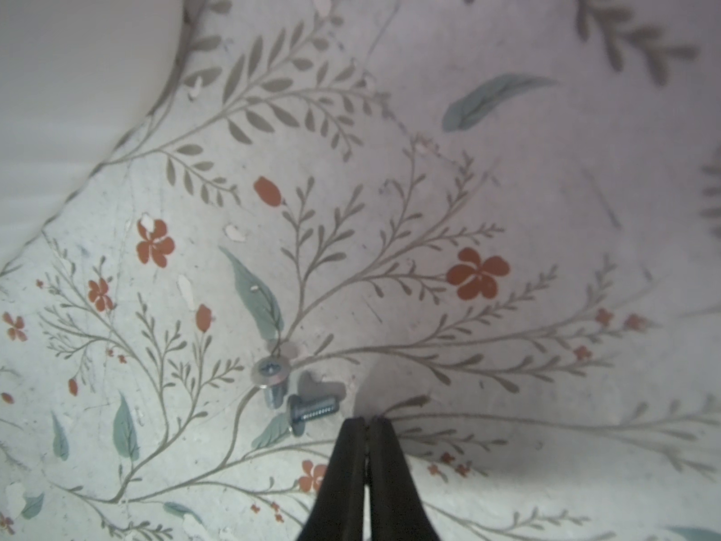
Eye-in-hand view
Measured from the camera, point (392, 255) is 0.084 m away.
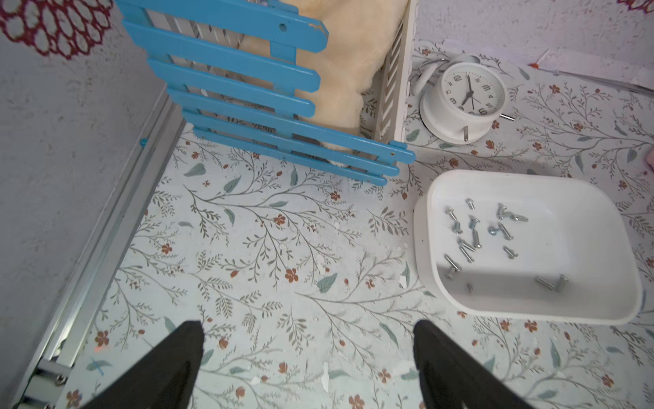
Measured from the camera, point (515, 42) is 0.425 m away.
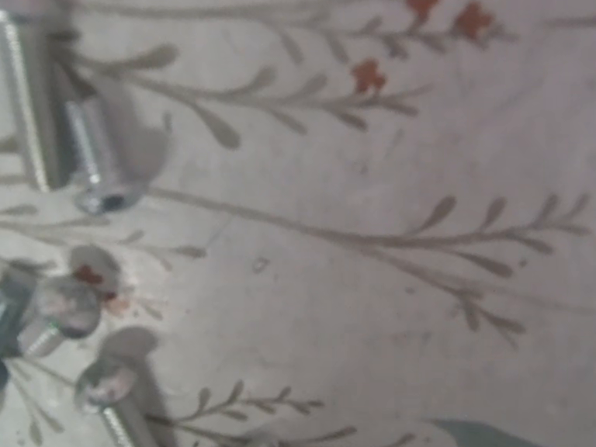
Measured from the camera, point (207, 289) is 0.078 m away.
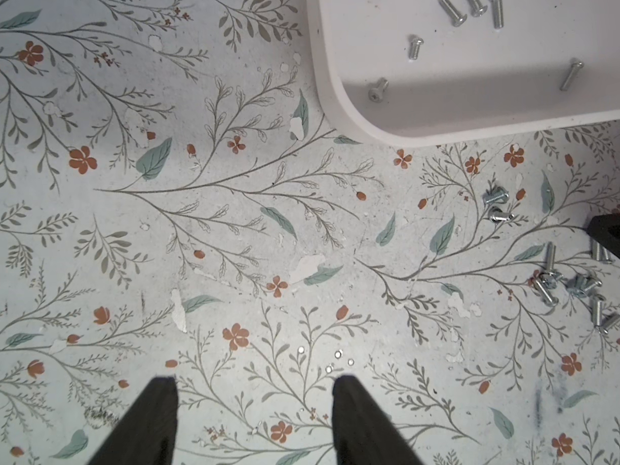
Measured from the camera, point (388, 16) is 0.254 m away.
